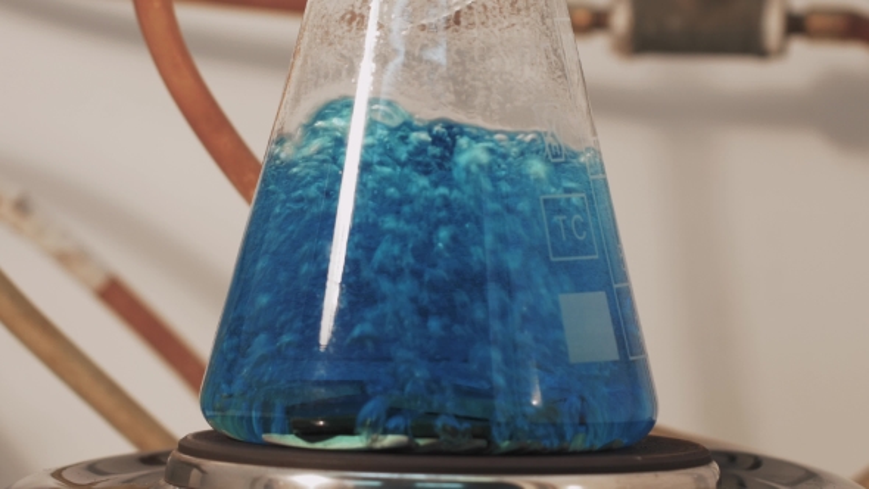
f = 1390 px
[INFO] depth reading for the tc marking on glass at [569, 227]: 24.7 cm.
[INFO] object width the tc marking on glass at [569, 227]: 1.2 cm.
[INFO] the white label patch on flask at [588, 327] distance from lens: 24.2 cm.
